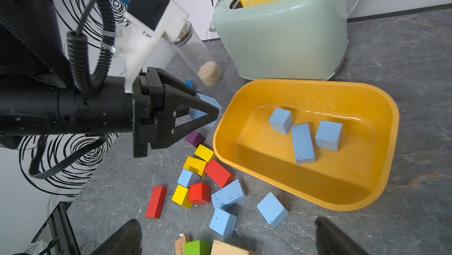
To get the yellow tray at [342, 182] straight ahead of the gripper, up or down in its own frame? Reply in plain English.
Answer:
For pointing at the yellow tray at [342, 182], the required vertical shift in the gripper's frame is down.
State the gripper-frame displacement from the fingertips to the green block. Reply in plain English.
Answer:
In gripper coordinates, the offset from the fingertips to the green block is 1.8 inches to the left, 7.8 inches down and 4.2 inches forward.
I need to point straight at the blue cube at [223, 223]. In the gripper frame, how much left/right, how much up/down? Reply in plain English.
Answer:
To line the gripper up with the blue cube at [223, 223] in its own frame, it should move 0.3 inches to the left and 6.5 inches down.
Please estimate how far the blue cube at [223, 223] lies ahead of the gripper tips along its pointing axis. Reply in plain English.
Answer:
The fingertips would draw level with the blue cube at [223, 223] after a forward move of 4.9 inches.
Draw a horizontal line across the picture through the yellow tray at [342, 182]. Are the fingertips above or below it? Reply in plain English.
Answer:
In the picture, the fingertips are below the yellow tray at [342, 182].
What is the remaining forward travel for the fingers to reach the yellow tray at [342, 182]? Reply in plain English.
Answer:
In the pointing direction, the distance still to close between the jaws and the yellow tray is 5.1 inches.
